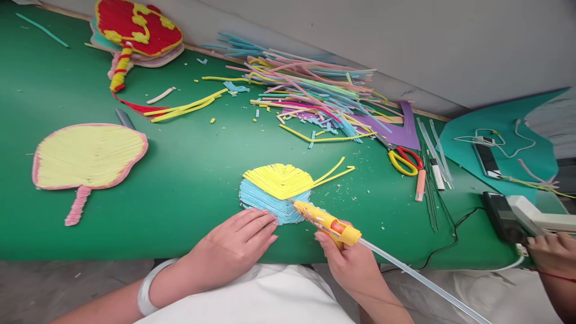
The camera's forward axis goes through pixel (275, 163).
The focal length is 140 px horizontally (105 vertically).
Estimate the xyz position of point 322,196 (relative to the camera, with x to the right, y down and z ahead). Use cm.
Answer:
(9.9, 9.1, 29.5)

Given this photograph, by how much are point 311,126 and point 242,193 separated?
26.8 centimetres

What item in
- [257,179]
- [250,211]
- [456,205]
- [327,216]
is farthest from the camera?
[456,205]

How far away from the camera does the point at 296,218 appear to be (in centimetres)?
26.0

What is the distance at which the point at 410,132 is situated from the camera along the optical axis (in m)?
0.453

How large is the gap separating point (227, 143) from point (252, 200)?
0.159m

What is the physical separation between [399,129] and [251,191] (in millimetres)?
519

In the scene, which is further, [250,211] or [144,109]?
[144,109]

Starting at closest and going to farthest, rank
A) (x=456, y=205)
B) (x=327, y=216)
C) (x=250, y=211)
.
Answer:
(x=327, y=216) < (x=250, y=211) < (x=456, y=205)

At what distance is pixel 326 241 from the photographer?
0.200 metres

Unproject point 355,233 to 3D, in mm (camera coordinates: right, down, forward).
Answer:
(100, 115, 175)

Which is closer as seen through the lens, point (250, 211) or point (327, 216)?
point (327, 216)

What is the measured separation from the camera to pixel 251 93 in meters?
0.355

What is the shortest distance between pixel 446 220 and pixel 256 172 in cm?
51.0

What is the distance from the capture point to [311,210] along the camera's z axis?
219 mm

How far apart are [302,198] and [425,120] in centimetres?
60.9

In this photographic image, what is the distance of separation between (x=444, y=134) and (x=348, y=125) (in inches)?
16.75

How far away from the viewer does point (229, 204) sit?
0.804ft

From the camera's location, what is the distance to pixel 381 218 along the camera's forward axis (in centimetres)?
31.1

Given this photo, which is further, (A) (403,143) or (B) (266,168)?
(A) (403,143)

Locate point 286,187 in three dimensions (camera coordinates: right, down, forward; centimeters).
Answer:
(2.3, 6.1, 27.6)

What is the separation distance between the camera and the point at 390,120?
44.9 centimetres

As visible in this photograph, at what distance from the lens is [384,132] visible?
0.422 metres
